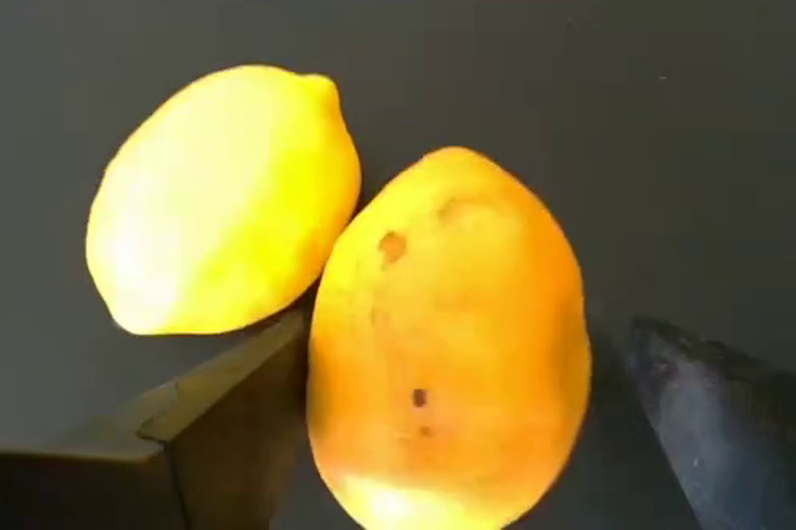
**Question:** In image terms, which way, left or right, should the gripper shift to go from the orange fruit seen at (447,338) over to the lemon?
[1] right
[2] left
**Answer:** 2

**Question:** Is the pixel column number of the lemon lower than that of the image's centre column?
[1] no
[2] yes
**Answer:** 2

